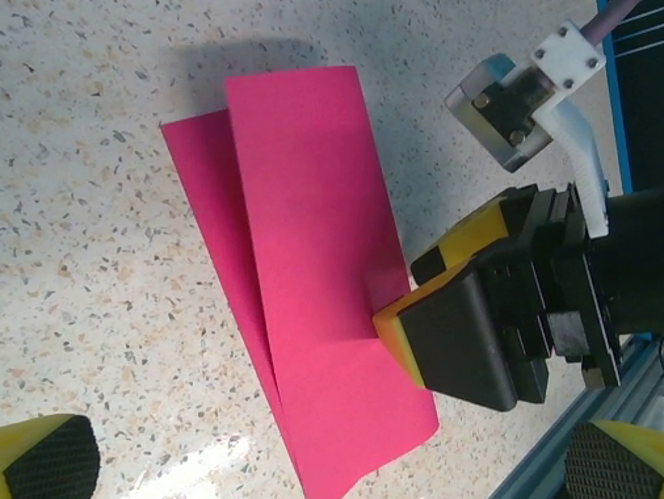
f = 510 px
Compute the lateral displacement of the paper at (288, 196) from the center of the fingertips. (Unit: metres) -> left by 0.019 m
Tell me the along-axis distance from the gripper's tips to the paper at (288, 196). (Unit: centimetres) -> approx. 13.5 cm
